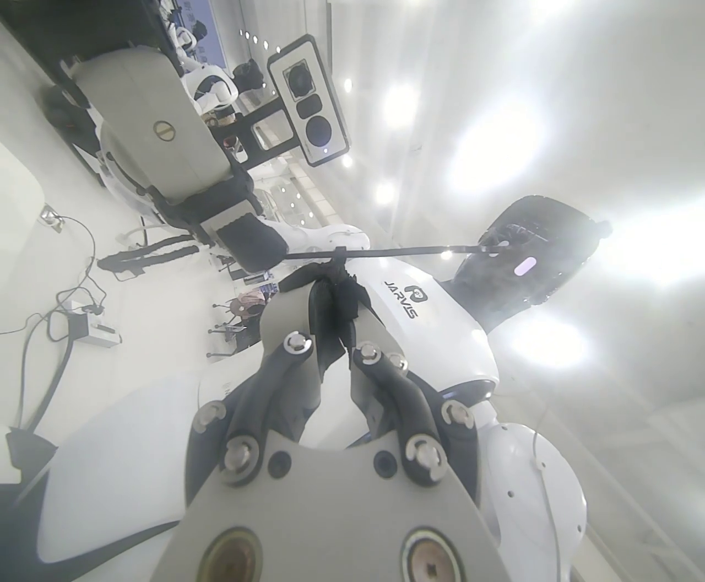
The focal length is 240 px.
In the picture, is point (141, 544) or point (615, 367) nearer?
point (141, 544)

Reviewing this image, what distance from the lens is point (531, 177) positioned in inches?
116.59

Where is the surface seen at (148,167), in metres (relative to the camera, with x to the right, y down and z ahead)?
(-0.094, -0.060, 0.122)

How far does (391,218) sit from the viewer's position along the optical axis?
531.8 centimetres

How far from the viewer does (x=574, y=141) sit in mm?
2515

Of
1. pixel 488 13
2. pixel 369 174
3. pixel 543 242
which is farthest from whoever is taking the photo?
pixel 369 174

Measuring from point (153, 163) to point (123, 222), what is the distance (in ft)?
9.204

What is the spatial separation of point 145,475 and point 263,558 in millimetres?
389

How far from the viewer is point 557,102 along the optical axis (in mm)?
2533

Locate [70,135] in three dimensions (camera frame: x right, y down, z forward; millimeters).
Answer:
(-1932, -1104, 1761)

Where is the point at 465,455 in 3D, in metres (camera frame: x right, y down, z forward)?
(0.034, 0.044, 0.066)

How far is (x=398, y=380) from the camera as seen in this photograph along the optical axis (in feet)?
0.265

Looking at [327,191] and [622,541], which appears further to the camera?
[327,191]

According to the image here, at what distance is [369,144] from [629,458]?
605.6 cm

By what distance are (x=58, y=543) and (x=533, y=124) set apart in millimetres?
4124

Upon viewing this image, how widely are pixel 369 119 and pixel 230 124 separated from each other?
550.5 centimetres

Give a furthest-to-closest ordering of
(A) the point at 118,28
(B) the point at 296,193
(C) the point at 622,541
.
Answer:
1. (B) the point at 296,193
2. (C) the point at 622,541
3. (A) the point at 118,28

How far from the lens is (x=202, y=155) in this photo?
125mm

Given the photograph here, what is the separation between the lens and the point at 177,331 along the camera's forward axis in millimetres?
2383

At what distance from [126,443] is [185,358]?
7.865 feet

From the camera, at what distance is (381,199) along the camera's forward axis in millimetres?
5338

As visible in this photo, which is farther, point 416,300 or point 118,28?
point 416,300

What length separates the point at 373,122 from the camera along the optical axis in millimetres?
4635
